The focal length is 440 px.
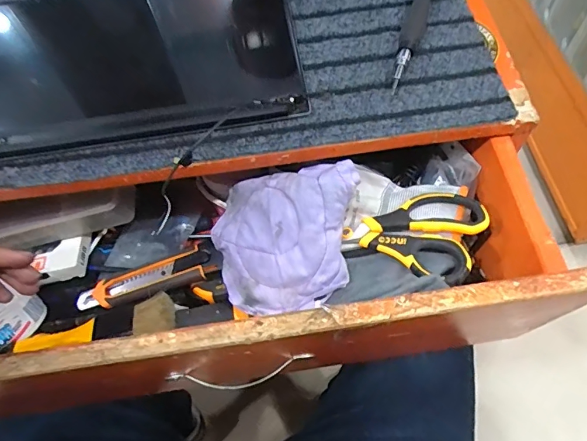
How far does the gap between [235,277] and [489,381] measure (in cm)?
87.4

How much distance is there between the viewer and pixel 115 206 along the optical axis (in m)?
0.454

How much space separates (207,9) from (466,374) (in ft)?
2.651

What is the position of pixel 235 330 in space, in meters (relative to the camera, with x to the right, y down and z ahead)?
(-0.042, 0.079, 0.314)

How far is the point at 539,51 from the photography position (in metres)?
1.075

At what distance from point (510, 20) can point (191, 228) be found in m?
1.008

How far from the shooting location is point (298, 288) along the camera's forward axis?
0.391 m

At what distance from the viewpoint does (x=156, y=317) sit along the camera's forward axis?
425 millimetres

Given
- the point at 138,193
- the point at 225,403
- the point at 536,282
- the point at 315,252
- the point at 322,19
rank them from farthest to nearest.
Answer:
the point at 225,403 → the point at 138,193 → the point at 322,19 → the point at 315,252 → the point at 536,282

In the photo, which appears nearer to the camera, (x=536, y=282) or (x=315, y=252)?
(x=536, y=282)

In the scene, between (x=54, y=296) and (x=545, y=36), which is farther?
(x=545, y=36)

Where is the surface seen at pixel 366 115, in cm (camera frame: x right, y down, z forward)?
(6.5, -9.4, 39.2)

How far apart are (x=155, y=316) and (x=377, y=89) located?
11.90 inches

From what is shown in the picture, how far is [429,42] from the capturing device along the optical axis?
427 mm

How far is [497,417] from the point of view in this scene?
102.1 centimetres

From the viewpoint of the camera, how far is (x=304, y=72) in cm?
41.8

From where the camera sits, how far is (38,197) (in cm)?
40.3

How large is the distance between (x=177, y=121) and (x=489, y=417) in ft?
3.316

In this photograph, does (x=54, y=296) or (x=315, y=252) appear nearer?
(x=315, y=252)

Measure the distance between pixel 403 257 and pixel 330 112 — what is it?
0.145 metres

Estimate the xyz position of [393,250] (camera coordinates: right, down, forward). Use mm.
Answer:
(88, 26, 383)

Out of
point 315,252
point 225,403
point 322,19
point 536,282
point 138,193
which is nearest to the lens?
point 536,282

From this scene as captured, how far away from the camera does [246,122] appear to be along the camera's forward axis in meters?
0.395
